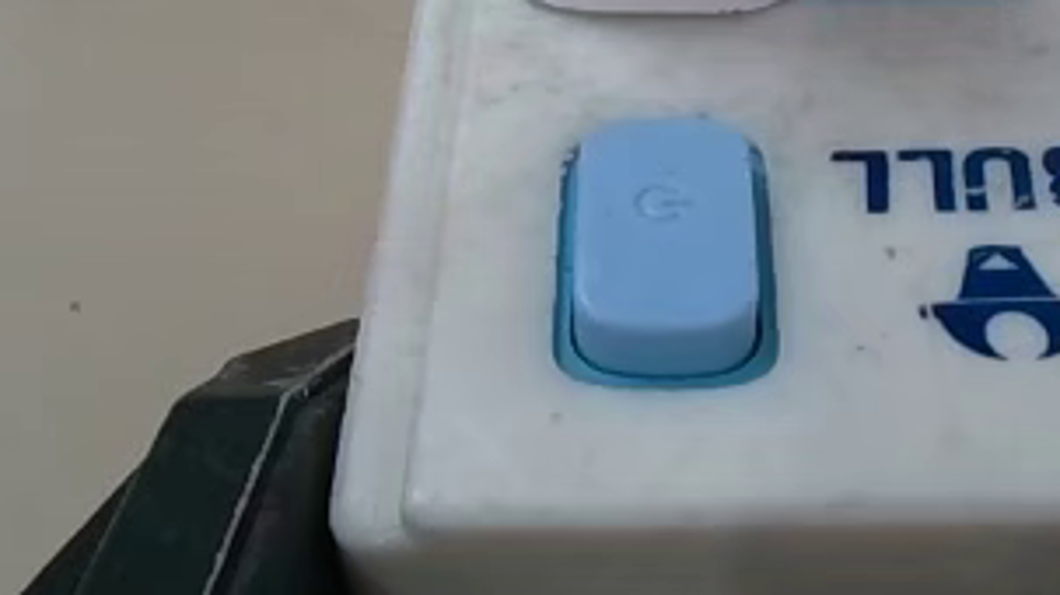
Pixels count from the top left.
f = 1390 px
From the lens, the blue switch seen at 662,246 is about 7.7 cm away.
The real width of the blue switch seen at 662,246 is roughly 1.2 cm.
